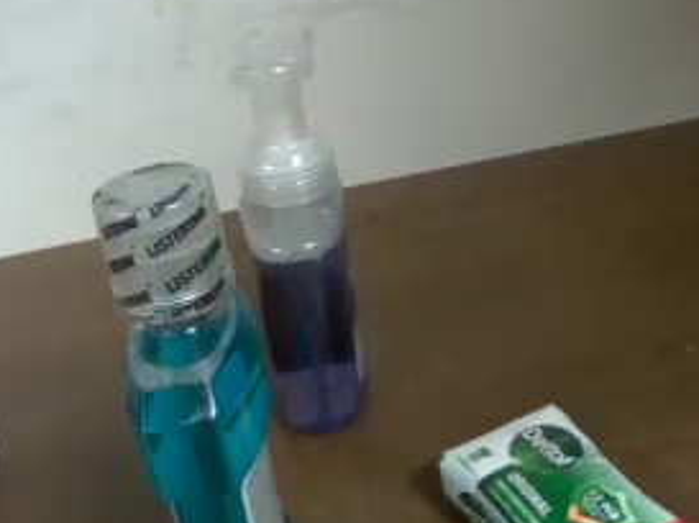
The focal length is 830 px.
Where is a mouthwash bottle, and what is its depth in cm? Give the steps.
Position in the image: (200, 396)
Endpoints: (145, 453), (268, 430)
Span in the image = √((268 - 145)² + (453 - 430)²) = 125 px
Actual span ≈ 3.4 cm
Depth = focal length · actual span / span in the image = 830 · 3.4 / 125 = 22.6 cm
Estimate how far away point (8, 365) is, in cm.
49.2
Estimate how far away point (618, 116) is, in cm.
61.7
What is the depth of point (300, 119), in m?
0.34
